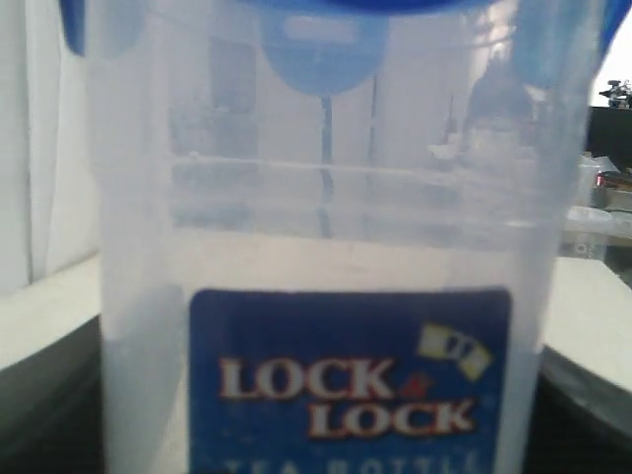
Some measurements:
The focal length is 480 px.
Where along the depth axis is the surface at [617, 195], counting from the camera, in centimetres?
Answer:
103.1
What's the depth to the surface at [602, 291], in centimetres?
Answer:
60.5
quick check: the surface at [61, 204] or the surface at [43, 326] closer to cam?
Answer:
surface at [43, 326]
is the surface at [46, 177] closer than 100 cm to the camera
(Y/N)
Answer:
Y
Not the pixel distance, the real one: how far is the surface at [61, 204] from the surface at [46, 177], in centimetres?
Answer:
4.3
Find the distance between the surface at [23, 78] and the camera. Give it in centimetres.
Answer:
54.5
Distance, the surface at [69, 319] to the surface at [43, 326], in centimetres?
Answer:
2.3
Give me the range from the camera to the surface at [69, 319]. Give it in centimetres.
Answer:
48.3
